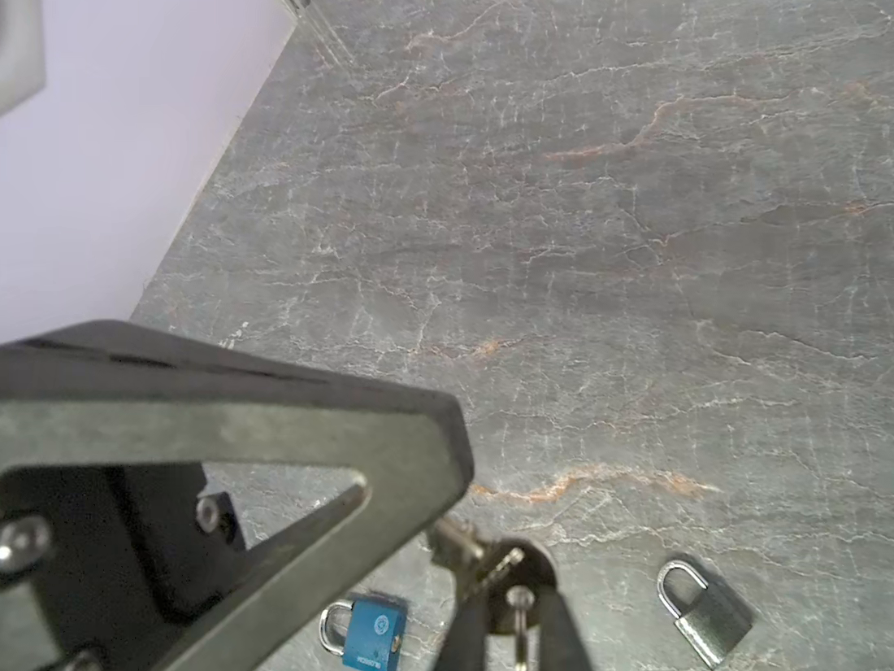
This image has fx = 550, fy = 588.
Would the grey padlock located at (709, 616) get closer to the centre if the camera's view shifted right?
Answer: Yes.
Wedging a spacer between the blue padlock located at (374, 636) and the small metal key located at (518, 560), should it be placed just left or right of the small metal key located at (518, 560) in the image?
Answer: Left.
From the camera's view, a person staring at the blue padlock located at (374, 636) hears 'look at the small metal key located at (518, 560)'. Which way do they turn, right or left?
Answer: Right.
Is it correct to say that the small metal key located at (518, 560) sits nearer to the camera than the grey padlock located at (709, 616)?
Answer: Yes.
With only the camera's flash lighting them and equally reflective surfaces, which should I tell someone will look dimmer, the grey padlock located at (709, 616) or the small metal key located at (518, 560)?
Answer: The grey padlock.
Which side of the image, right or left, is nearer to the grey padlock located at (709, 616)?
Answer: Right.
